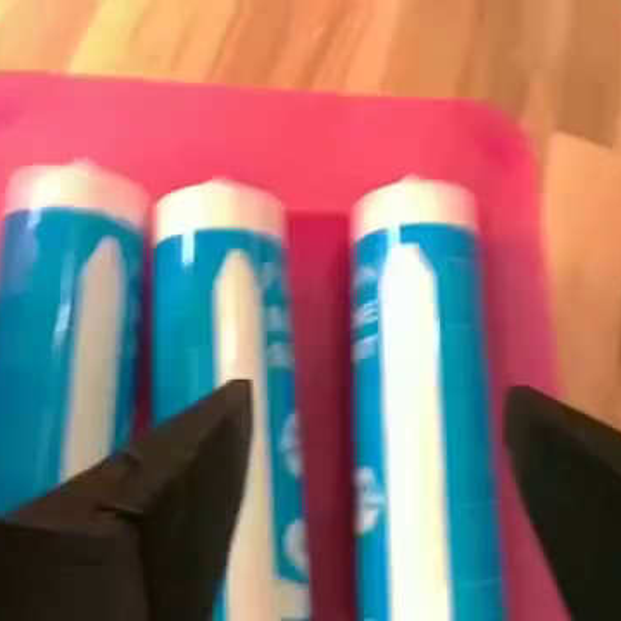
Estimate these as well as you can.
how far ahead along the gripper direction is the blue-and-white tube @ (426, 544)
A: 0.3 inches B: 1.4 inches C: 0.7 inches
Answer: B
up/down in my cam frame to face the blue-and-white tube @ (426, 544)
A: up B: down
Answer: B
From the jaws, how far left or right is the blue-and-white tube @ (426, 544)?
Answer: 0.6 inches right
